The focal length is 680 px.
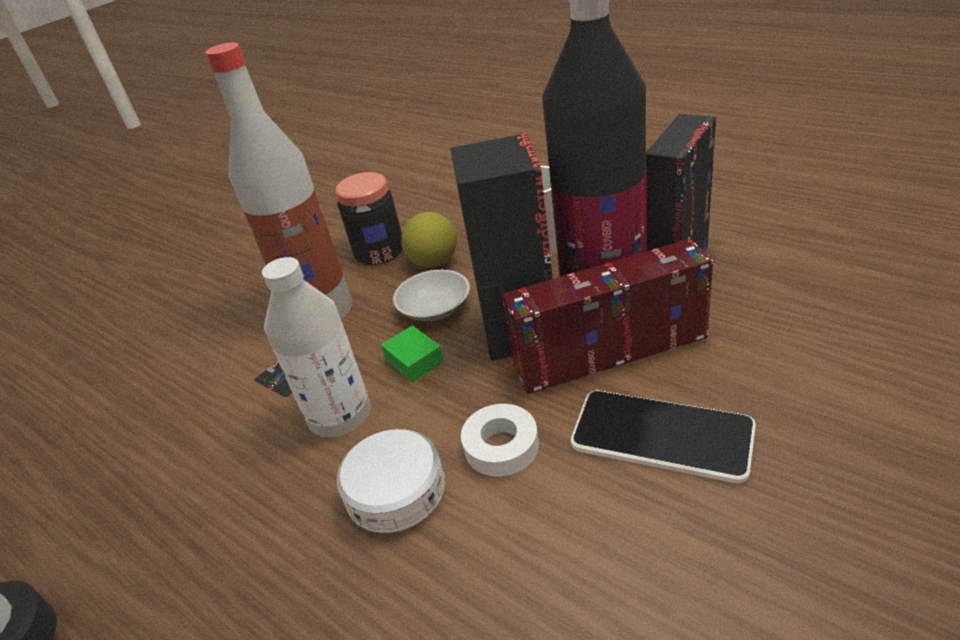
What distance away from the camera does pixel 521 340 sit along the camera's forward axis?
600 mm

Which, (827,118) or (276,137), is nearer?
(276,137)

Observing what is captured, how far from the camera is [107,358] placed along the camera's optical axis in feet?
2.591

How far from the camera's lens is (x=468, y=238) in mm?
596

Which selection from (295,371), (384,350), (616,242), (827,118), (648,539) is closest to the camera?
(648,539)

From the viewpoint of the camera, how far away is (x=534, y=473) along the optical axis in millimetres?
569

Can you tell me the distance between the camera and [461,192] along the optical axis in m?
0.568

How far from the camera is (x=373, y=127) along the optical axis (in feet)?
3.987

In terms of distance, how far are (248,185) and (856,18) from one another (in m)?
1.189

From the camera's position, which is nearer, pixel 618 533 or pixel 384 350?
pixel 618 533

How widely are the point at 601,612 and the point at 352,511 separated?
0.665 ft

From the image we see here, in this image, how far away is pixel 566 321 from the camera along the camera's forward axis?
0.601m

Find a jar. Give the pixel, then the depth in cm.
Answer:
[369, 218], 81.1 cm

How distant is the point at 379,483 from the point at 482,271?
0.678ft

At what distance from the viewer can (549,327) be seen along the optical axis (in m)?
0.600

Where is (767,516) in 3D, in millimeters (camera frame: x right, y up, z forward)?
(213, -146, 506)

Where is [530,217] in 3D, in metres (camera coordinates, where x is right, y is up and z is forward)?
(0.044, 0.089, 0.590)

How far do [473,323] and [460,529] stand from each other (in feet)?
0.842
